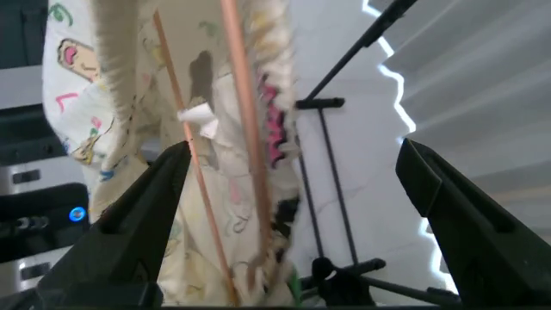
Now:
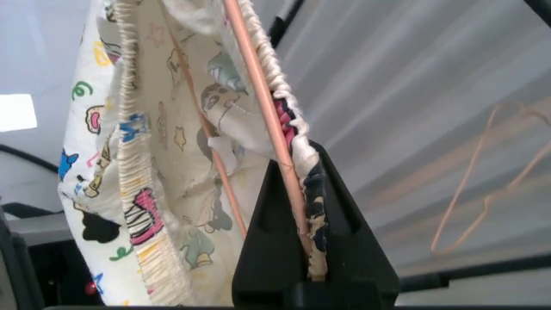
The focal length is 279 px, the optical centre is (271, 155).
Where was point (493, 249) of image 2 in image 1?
out of view
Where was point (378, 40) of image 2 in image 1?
out of view
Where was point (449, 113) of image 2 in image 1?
out of view
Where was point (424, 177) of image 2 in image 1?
out of view
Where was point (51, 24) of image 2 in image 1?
out of view
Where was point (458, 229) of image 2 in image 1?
out of view
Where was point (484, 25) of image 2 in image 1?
out of view
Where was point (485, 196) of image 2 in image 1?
out of view
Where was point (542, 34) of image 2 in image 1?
out of view
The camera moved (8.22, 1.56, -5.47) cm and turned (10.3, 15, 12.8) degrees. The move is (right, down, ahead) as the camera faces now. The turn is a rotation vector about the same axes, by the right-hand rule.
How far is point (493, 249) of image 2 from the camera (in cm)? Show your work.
Same point in image 1: out of view, so can't triangulate
Depth ≈ 94.7 cm
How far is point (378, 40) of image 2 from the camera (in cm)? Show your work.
Same point in image 1: out of view, so can't triangulate
Depth ≈ 113.5 cm
